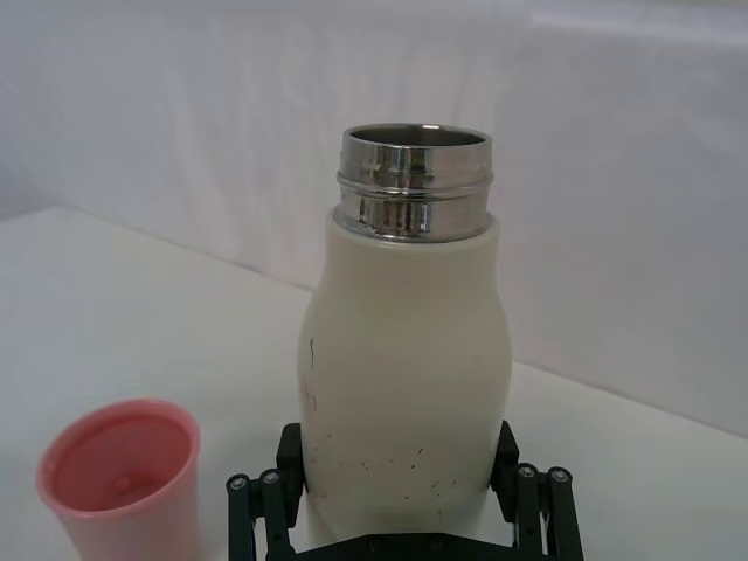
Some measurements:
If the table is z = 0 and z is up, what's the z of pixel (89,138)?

Around 11.6 cm

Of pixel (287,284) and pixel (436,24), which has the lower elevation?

Pixel (287,284)

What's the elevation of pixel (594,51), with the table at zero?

Around 26.8 cm

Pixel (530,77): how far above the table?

Around 24.6 cm

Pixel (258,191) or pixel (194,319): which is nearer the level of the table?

Pixel (194,319)

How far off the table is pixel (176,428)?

Around 7.8 cm

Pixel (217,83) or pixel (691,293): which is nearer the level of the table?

Pixel (691,293)

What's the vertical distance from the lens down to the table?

Around 26.8 cm

